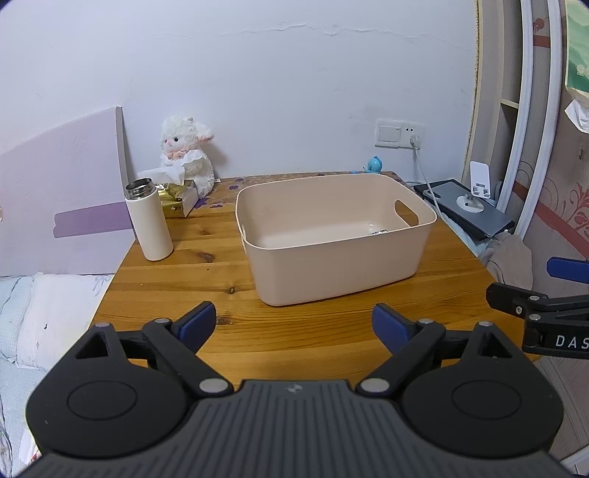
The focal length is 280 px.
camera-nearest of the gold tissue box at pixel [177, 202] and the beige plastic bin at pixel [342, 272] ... The beige plastic bin
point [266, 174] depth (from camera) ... 84.1 centimeters
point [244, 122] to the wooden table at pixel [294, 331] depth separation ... 37.6 centimeters
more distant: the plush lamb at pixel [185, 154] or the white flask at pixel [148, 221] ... The plush lamb
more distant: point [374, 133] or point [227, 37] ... Point [374, 133]
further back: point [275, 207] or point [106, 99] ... Point [106, 99]
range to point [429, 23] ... 58.6 centimeters
